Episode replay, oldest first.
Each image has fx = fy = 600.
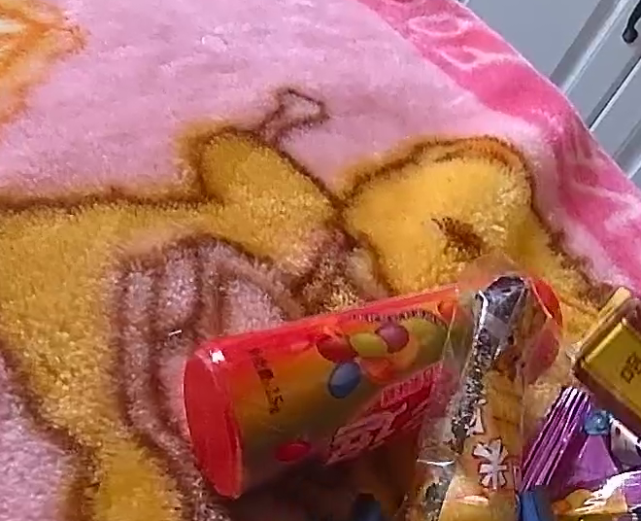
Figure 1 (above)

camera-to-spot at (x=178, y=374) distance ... 13.7 cm
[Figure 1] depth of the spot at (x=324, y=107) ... 23.5 cm
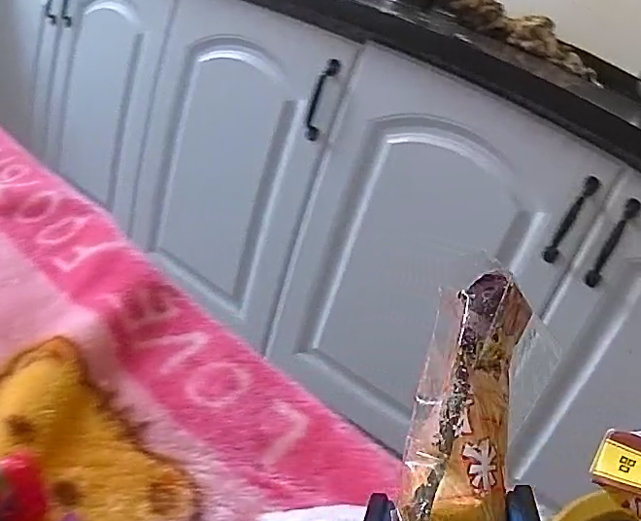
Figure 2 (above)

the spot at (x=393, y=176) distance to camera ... 84.0 cm
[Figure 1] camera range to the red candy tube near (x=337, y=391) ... 11.0 cm
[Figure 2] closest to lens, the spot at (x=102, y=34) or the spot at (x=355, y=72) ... The spot at (x=355, y=72)
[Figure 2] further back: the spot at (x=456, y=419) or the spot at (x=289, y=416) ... The spot at (x=289, y=416)
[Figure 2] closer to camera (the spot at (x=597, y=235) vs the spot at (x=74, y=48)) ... The spot at (x=597, y=235)
